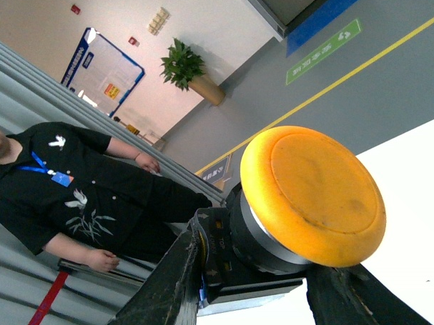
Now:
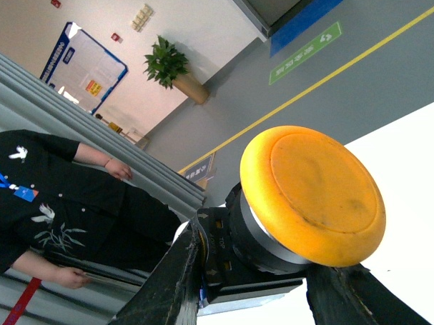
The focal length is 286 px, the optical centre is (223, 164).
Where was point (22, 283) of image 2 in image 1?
[48, 282]
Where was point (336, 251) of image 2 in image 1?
on the gripper
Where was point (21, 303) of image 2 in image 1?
[47, 302]
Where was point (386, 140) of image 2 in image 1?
[416, 143]
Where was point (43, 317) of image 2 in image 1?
[67, 315]
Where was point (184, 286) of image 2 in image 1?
on the gripper
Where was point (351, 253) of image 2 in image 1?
on the gripper
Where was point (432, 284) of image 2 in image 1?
out of view
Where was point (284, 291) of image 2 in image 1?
on the gripper
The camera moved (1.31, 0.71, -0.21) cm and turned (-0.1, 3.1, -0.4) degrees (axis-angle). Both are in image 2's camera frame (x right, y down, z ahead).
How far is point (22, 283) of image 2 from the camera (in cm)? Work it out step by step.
Same point in image 1: (48, 282)
Lens distortion: small
With the camera's turn undone = (48, 282) rotated by (0.1, -3.1, 0.4) degrees = (25, 284)
Parallax in x = 25 − 22 = 3 px, too small to triangulate
Estimated depth ≈ 131.8 cm
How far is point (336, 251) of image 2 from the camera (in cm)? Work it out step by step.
Same point in image 1: it moves with the camera, so can't triangulate
Estimated depth ≈ 6.3 cm
